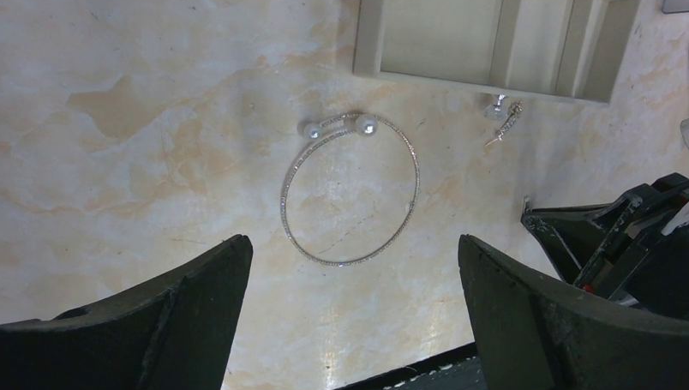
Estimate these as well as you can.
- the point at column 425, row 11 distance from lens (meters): 0.243
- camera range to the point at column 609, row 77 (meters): 0.301
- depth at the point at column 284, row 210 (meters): 0.249
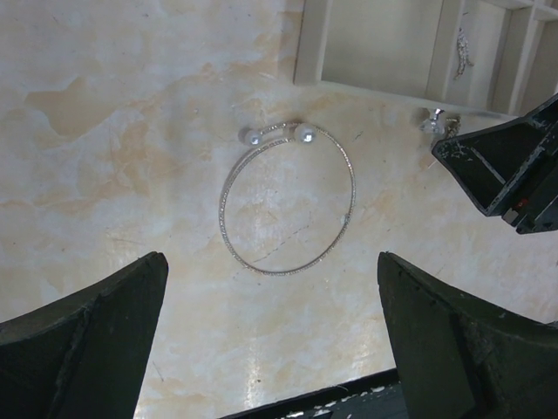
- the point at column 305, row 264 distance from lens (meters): 0.297
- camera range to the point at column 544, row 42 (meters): 0.320
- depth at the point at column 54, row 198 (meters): 0.210
